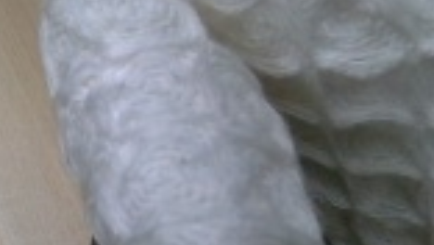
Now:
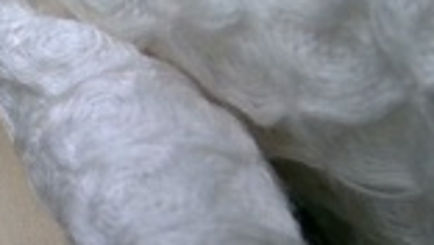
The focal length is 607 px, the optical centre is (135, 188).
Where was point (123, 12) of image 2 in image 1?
moved
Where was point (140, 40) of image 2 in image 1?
moved
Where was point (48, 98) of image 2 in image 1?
moved
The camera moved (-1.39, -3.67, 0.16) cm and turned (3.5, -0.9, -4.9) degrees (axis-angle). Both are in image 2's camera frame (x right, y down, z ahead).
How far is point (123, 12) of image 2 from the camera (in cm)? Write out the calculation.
Match in image 1: it moved, so can't triangulate
Estimated depth ≈ 8.3 cm
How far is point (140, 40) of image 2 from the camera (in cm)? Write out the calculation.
Match in image 1: it moved, so can't triangulate
Estimated depth ≈ 8.4 cm
